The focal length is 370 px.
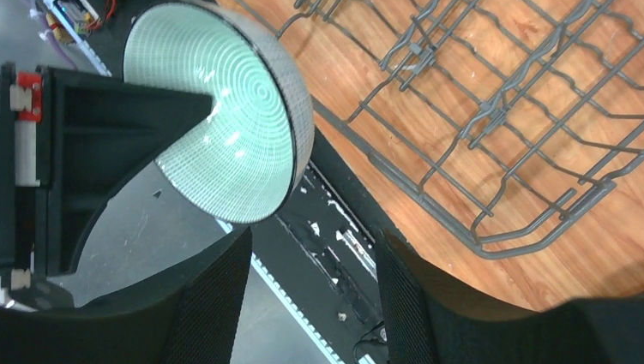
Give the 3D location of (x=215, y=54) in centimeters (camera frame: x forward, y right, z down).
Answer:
(18.8, -5.4, -6.5)

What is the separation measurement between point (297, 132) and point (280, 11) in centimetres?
26.4

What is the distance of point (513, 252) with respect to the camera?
0.26 metres

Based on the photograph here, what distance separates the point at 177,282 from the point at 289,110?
0.08 meters

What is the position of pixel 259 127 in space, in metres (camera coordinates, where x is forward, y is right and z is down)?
(0.211, -0.036, -0.031)

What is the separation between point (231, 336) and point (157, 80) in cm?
14.4

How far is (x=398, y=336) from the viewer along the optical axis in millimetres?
100

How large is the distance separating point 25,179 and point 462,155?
327 millimetres

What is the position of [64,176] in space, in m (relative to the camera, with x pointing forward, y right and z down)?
(0.173, -0.120, -0.003)

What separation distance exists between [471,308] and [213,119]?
0.611 ft

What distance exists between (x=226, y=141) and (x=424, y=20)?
231 millimetres

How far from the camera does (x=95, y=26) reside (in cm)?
42.0

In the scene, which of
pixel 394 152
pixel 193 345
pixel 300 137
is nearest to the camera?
pixel 193 345

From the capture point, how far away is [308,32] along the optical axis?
0.37 meters

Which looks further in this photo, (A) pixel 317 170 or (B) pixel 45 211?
(A) pixel 317 170

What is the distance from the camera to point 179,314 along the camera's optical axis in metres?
0.08

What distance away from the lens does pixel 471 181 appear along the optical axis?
35.4 centimetres

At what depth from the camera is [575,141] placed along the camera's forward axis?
0.33 metres

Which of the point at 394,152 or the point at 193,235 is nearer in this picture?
the point at 394,152

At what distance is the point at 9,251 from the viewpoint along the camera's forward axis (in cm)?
16.0

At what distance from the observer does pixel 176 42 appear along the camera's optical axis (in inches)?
7.13

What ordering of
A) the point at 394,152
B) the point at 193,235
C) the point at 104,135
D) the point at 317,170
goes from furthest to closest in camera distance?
the point at 193,235
the point at 317,170
the point at 394,152
the point at 104,135
